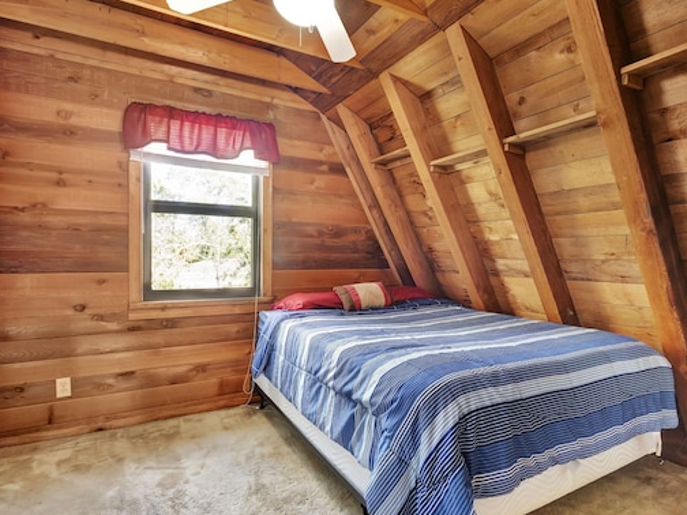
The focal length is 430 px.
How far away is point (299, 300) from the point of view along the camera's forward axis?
2950 mm

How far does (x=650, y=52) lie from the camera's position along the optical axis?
1637mm

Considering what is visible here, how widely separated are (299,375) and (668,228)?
6.18 ft

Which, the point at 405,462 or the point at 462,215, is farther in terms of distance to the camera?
the point at 462,215

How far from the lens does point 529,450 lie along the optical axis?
1443mm

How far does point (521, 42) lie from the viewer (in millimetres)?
1968

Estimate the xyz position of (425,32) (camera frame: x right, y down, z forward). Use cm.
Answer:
(42, -113, 211)

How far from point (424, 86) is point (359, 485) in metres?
2.11

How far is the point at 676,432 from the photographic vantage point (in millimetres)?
2230

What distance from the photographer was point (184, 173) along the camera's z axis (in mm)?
2968

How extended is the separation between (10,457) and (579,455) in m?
2.80

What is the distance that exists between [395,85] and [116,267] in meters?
2.06

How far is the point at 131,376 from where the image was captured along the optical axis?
279cm

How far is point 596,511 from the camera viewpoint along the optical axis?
1814 mm

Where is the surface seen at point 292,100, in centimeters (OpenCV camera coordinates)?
(-38, -120, 326)

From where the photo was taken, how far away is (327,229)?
3.45 metres

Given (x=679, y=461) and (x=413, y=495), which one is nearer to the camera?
(x=413, y=495)

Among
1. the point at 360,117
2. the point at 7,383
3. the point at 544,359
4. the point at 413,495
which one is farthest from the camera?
the point at 360,117

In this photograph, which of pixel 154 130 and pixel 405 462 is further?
pixel 154 130

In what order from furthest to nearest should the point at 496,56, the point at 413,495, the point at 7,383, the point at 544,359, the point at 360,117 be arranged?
the point at 360,117 → the point at 7,383 → the point at 496,56 → the point at 544,359 → the point at 413,495

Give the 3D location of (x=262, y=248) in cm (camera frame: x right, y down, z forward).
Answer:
(-60, -7, 318)

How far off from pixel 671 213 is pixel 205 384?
9.55 feet

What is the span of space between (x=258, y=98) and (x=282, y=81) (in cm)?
29
